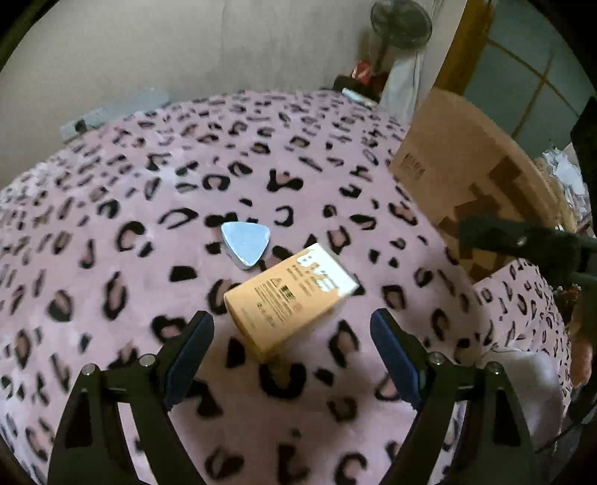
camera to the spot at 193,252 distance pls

18.7 cm

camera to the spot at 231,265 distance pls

19.0 cm

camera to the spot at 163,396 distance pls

5.7 cm

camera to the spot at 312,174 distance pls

27.7 cm

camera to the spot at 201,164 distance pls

26.0 cm

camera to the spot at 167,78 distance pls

69.3 cm

